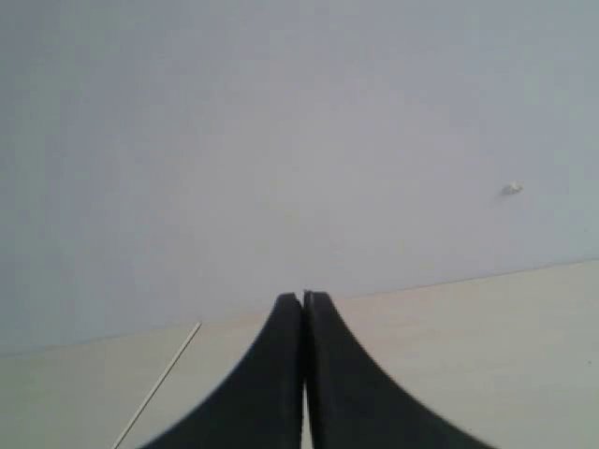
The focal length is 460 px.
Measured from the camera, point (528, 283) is 64.0cm away.
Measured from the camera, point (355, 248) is 67.7cm away.
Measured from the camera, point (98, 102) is 63.6cm away.
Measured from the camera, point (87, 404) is 62.4cm away.
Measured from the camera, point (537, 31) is 54.2cm away.
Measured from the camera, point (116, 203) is 69.2cm away.
